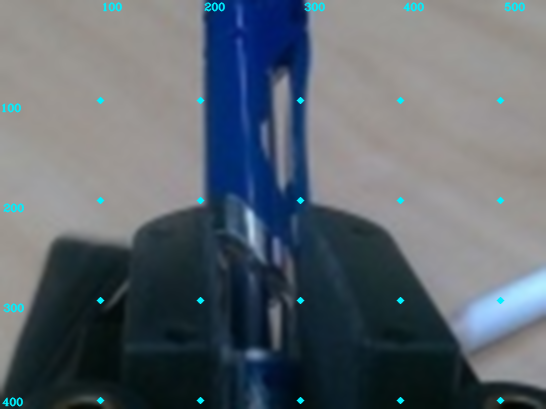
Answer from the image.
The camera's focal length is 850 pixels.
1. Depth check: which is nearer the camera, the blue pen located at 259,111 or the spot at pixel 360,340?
spot at pixel 360,340
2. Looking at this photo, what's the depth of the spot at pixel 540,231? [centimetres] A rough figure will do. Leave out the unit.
28
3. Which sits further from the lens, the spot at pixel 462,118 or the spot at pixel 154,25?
spot at pixel 154,25
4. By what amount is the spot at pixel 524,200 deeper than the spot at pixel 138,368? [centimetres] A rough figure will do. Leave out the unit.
21
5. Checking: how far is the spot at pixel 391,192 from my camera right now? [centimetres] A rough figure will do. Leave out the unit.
29
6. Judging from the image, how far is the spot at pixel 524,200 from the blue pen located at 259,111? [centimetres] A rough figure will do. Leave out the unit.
19
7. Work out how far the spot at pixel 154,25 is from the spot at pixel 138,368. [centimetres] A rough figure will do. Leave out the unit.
30
